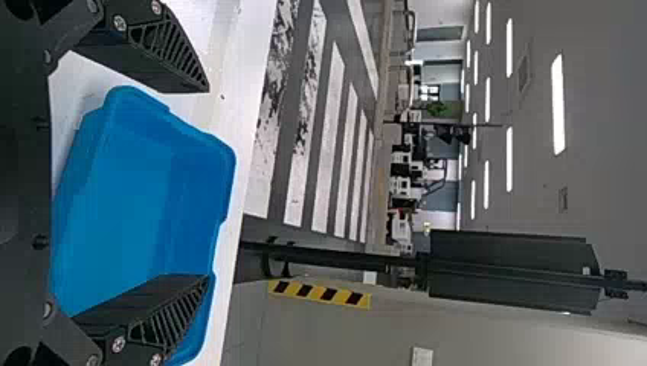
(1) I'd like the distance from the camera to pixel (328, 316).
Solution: Maybe 2337mm.
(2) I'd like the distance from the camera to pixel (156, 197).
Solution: Maybe 485mm.
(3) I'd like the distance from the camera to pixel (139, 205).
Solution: Maybe 455mm.
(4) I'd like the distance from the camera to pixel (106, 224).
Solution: Maybe 407mm.
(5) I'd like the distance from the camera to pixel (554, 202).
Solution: Maybe 4155mm.
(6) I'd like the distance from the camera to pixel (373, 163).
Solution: Maybe 6994mm.
